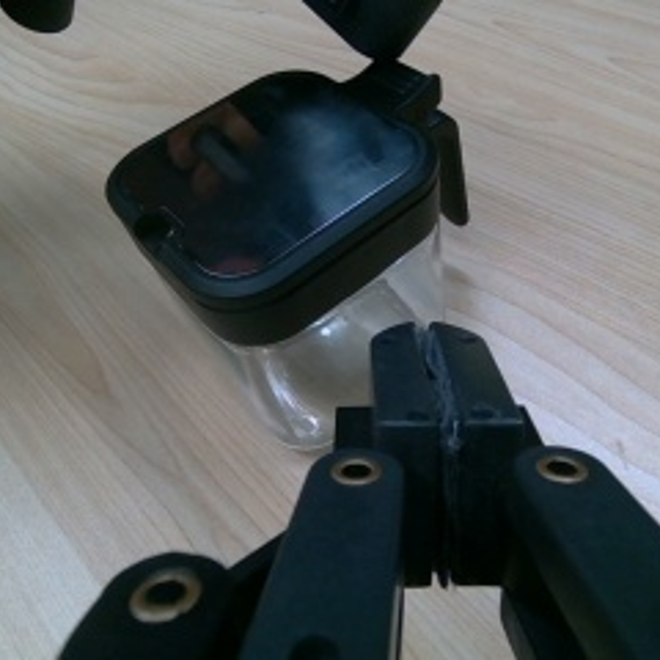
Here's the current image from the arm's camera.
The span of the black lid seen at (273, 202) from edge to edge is 7.2 cm.
